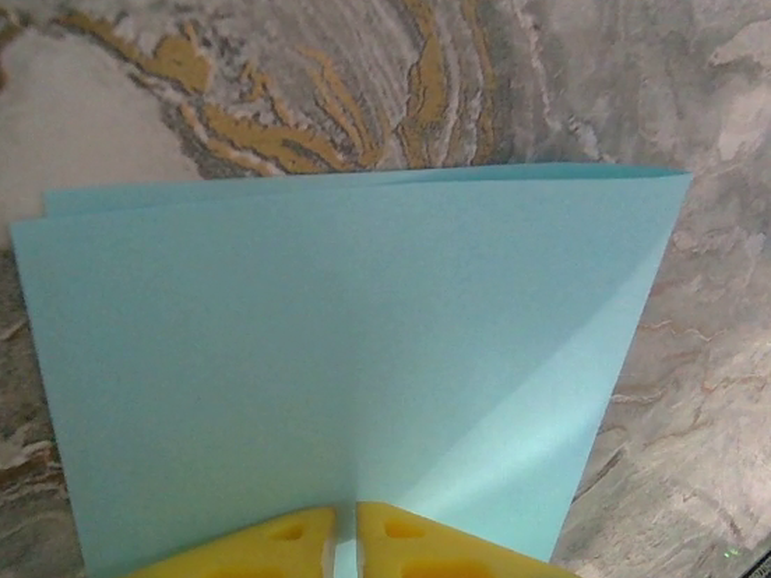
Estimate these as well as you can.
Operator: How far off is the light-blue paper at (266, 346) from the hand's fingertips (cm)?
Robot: That's about 4.2 centimetres.
